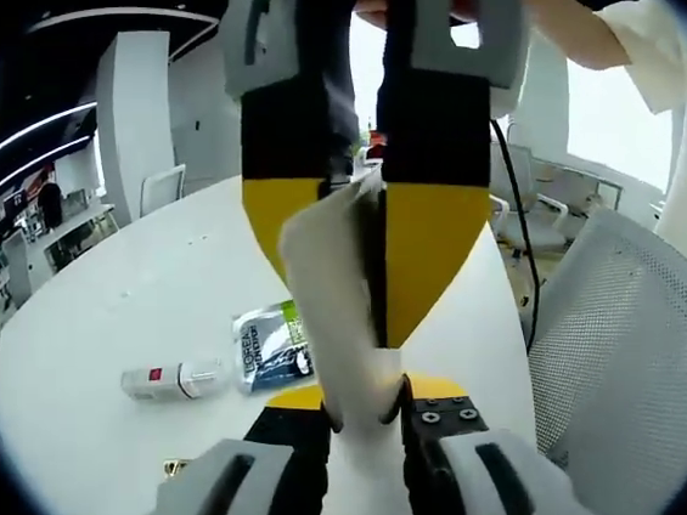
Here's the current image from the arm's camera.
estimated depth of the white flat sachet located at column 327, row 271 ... 0.05 m
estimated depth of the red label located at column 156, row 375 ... 0.17 m
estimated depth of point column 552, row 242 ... 1.18 m
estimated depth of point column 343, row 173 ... 0.06 m
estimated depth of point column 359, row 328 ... 0.06 m
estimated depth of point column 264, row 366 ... 0.22 m
